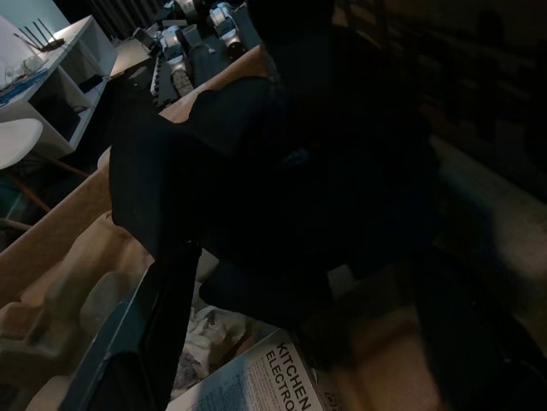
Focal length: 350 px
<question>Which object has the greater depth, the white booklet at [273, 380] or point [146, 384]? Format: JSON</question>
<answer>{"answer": "white booklet at [273, 380]"}</answer>
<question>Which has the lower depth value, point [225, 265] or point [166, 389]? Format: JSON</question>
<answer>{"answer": "point [166, 389]"}</answer>
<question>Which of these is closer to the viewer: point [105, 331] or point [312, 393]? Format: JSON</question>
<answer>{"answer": "point [105, 331]"}</answer>
